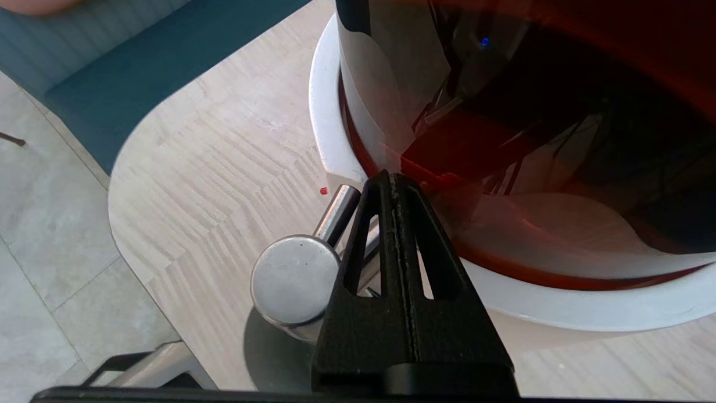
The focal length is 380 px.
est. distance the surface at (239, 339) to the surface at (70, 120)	83 cm
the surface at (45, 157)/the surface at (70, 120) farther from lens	the surface at (45, 157)
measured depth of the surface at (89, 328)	113 cm
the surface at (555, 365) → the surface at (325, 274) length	31 cm
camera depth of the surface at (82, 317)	115 cm
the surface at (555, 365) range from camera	32 cm
